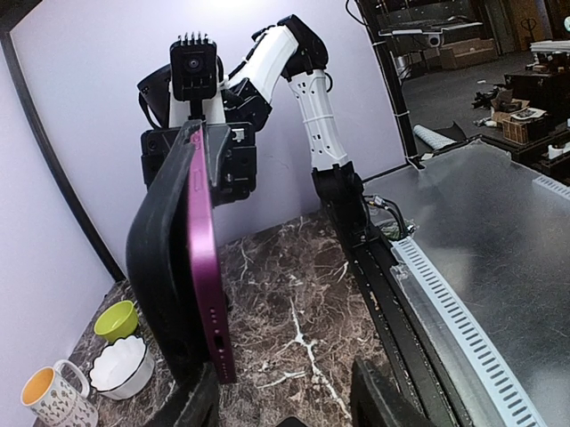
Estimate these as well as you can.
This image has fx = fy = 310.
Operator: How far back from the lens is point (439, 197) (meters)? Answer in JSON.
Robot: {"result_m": 0.615}
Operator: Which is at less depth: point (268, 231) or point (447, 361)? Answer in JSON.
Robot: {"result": "point (447, 361)"}
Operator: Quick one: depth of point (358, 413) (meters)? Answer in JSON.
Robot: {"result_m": 0.082}
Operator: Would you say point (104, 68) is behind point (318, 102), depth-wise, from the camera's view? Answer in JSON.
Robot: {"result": true}
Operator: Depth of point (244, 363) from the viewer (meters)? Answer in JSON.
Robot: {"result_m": 0.425}
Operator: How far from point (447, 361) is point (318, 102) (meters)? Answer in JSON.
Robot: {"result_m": 0.466}
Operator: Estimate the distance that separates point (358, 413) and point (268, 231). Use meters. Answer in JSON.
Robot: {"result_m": 0.722}
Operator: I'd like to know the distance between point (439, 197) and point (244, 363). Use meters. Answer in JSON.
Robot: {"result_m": 0.523}
